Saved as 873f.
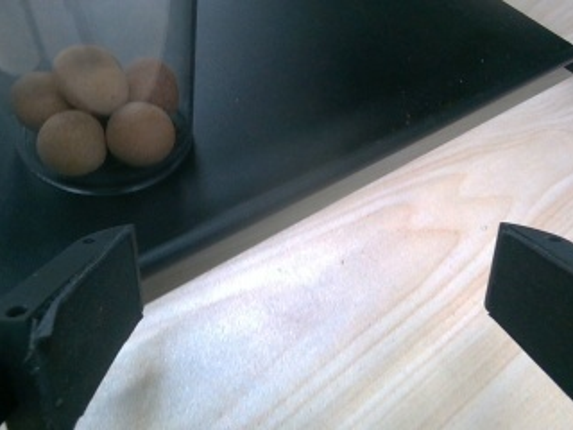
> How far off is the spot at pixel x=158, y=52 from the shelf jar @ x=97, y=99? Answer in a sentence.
Between the shelf jar @ x=97, y=99 and the spot at pixel x=158, y=52, the distance is 0.023 meters.
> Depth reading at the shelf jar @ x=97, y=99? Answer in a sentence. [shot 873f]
The camera is separated from the shelf jar @ x=97, y=99 by 0.114 meters.
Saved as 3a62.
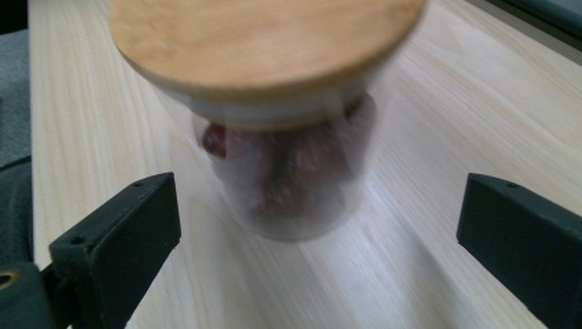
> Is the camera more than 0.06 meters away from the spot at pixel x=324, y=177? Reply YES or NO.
YES
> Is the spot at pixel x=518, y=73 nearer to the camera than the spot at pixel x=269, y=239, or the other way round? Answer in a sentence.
In the depth comparison of the spot at pixel x=269, y=239 and the spot at pixel x=518, y=73, the closer one is the spot at pixel x=269, y=239.
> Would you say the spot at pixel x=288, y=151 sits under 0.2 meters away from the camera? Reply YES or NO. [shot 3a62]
YES
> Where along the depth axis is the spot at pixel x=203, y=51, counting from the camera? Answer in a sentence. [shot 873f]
The spot at pixel x=203, y=51 has a depth from the camera of 0.197 meters.
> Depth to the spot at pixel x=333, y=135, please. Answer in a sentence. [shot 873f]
The camera is separated from the spot at pixel x=333, y=135 by 0.180 meters.
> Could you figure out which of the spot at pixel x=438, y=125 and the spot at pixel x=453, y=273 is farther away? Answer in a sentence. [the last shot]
Of the spot at pixel x=438, y=125 and the spot at pixel x=453, y=273, the one with the larger depth is the spot at pixel x=438, y=125.
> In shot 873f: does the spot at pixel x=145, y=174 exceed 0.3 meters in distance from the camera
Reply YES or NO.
NO
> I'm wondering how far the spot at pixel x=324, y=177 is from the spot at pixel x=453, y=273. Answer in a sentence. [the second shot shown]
Between the spot at pixel x=453, y=273 and the spot at pixel x=324, y=177, the distance is 0.065 meters.
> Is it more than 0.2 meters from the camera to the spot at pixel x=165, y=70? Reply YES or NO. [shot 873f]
NO
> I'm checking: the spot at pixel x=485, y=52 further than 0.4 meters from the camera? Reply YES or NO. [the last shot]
NO
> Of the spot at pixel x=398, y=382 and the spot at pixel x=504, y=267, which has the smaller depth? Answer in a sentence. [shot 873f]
Of the spot at pixel x=504, y=267 and the spot at pixel x=398, y=382, the one nearer the lens is the spot at pixel x=504, y=267.
